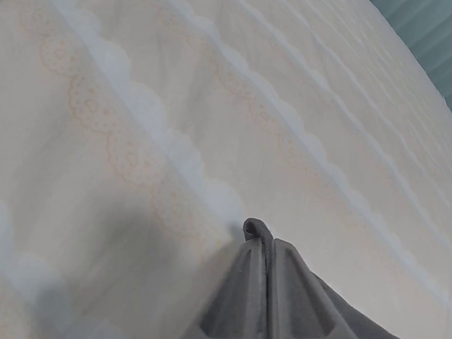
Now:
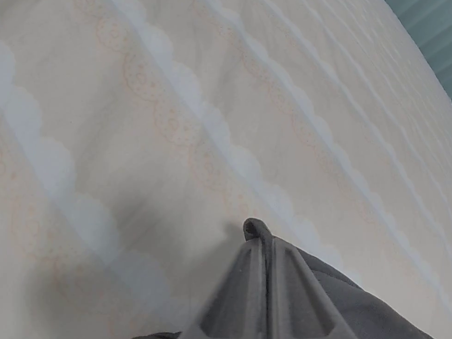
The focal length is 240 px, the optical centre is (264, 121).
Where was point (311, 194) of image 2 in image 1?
[305, 227]
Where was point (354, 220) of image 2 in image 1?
[356, 248]
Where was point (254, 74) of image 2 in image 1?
[231, 90]
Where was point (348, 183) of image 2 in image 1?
[346, 207]
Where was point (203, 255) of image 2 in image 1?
[174, 317]
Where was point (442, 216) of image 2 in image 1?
[447, 226]
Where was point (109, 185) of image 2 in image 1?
[55, 241]
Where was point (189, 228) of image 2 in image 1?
[156, 287]
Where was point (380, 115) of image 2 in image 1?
[377, 123]
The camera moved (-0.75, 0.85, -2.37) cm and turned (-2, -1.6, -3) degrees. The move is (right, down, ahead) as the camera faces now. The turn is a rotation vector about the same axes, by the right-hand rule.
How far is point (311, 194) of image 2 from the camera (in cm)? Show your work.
In image 1: (305, 227)
Lens distortion: too large to triangulate
Depth by eye ~ 15.5 cm
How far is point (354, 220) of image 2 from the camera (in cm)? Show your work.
In image 1: (356, 248)
Lens distortion: too large to triangulate
Depth by eye ~ 17.1 cm
